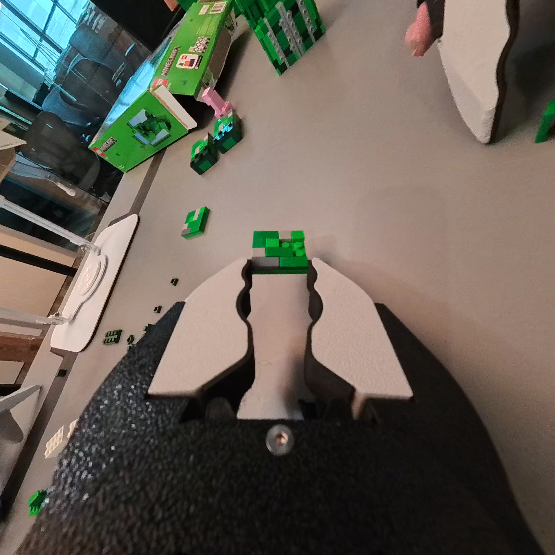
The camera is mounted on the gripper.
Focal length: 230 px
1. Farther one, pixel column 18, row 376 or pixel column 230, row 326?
It's pixel column 18, row 376.
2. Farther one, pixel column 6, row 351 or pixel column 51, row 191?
It's pixel column 51, row 191.
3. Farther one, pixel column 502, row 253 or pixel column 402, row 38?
It's pixel column 402, row 38.
